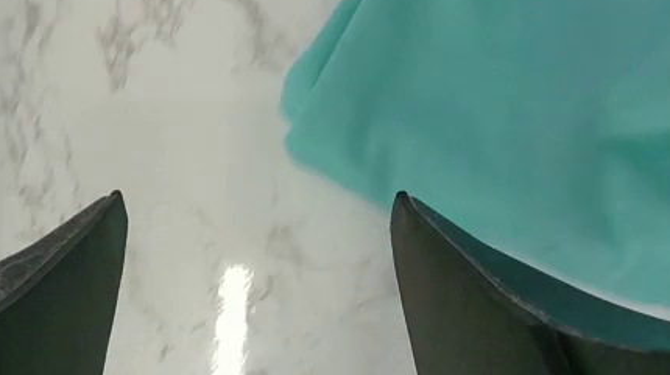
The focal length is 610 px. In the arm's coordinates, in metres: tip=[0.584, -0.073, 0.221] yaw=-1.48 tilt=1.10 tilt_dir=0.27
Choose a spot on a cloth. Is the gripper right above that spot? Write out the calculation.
Cloth: pixel (539, 59)
Spot straight below the gripper: (377, 233)
Error right in the picture ≈ 0.087 m
Error up in the picture ≈ 0.080 m
Picture right, in the arm's axes = (cos(yaw), sin(yaw)) = (cos(-1.48), sin(-1.48)) = (0.091, -0.996)
Picture up, in the arm's axes = (-sin(yaw), cos(yaw)) = (0.996, 0.091)
Move = error right × picture right + error up × picture up = 0.087 × (0.091, -0.996) + 0.080 × (0.996, 0.091) = (0.088, -0.079) m
New position = tip + move = (0.584, -0.073) + (0.088, -0.079) = (0.672, -0.152) m
Length of the move = √(0.088² + (-0.079)²) = 0.118 m
Lined up (within 0.02 m)? 0.118 ≥ 0.02, so no
